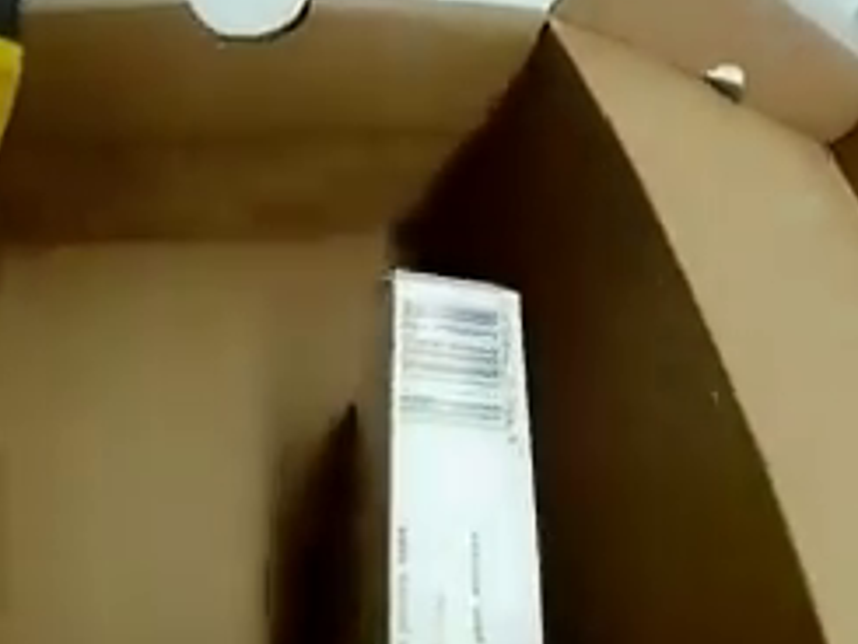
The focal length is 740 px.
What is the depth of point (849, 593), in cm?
11.4
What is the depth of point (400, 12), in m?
0.162
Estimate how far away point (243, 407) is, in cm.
19.3
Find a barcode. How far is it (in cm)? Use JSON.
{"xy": [457, 379], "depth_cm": 14.2}
